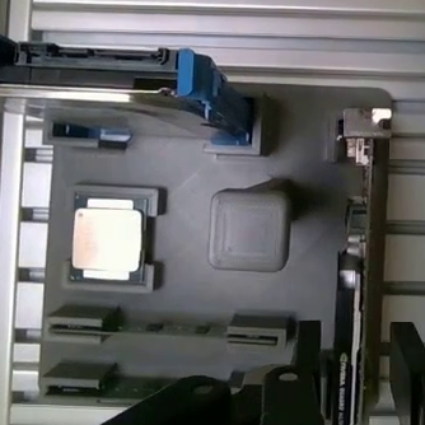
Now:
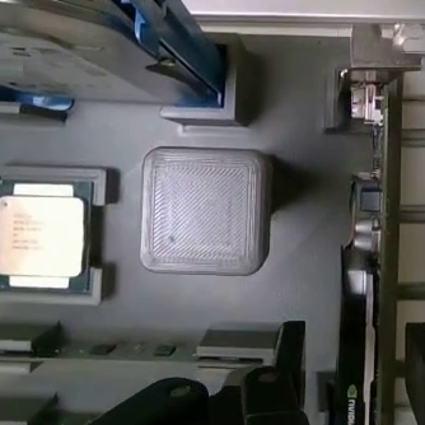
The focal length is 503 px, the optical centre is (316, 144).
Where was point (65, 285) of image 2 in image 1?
[126, 277]
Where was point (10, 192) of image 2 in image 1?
[85, 205]
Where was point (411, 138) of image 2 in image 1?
[397, 166]
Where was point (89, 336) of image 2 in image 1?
[143, 317]
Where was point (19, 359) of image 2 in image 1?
[93, 332]
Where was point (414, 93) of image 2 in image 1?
[399, 131]
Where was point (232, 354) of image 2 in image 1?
[254, 333]
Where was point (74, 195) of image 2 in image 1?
[134, 208]
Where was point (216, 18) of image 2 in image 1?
[247, 69]
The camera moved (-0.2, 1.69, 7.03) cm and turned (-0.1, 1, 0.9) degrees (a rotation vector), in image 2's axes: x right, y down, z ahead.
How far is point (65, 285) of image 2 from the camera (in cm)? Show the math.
In image 1: (126, 277)
Lens distortion: small
Without the rotation = (126, 277) rotated by (0.1, -1, -0.9) degrees = (118, 280)
Parallax in x = 118 - 65 = 53 px
Pixels from centre = 118 - 316 = -198 px
Depth = (focal length × move right - pixels from centre × move ahead) / parallax = (503 × (-0.2) - (-198) × 7.03) / 53 = (-100.6 - (-1391.94)) / 53 = 1291.34 / 53 = 24.4 cm
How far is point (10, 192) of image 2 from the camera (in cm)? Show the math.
In image 1: (85, 205)
Lens distortion: small
Without the rotation = (85, 205) rotated by (0.1, -1, -0.9) degrees = (75, 208)
Parallax in x = 75 - 10 = 65 px
Pixels from centre = 75 - 316 = -241 px
Depth = (focal length × move right - pixels from centre × move ahead) / parallax = (503 × (-0.2) - (-241) × 7.03) / 65 = (-100.6 - (-1694.23)) / 65 = 1593.63 / 65 = 24.5 cm
